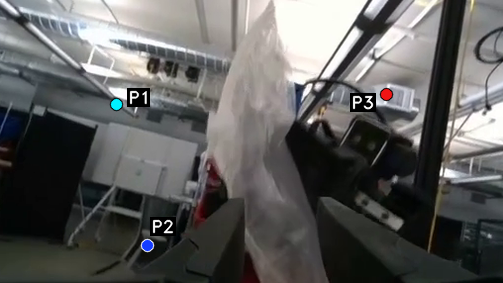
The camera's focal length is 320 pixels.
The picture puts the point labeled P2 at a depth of 2.9 meters.
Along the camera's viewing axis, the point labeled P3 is 3.5 meters out.
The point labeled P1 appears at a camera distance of 5.2 meters.
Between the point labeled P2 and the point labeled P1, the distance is 3.0 meters.
